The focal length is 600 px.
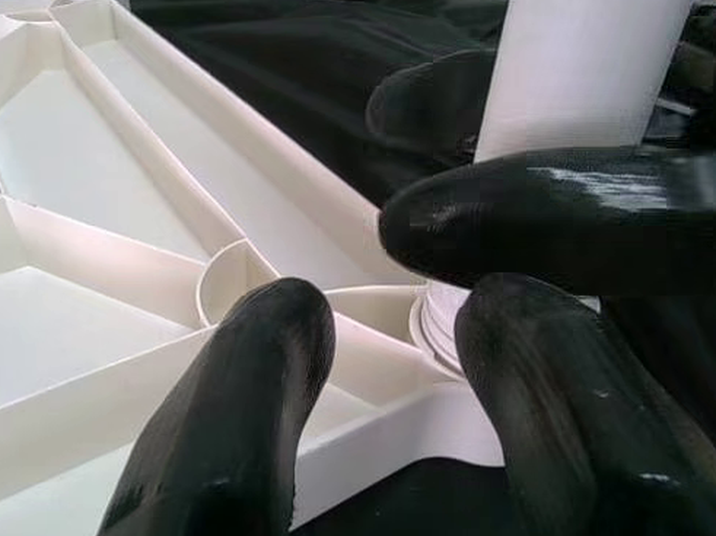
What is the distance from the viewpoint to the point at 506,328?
0.263 ft

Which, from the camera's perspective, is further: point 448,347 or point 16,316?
point 16,316

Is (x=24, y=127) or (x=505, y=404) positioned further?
(x=24, y=127)

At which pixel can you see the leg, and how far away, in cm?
(588, 25), 9.1 cm

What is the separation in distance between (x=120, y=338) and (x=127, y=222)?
0.064m

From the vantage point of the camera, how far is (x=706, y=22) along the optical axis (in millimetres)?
132

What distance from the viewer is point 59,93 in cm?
29.8

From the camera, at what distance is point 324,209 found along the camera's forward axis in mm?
205

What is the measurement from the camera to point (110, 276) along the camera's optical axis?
0.167 metres

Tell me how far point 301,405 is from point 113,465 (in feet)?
0.226

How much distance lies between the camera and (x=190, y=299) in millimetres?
158

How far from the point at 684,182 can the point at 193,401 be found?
0.250 feet

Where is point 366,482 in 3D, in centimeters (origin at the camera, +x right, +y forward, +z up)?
(0.2, 12.9, -4.8)

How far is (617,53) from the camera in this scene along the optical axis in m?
0.093

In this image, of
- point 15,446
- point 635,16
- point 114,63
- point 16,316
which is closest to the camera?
point 635,16

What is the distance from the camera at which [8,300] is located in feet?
0.557

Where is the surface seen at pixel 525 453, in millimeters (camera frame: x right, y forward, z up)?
(20, 71, -23)

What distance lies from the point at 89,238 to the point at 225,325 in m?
0.098
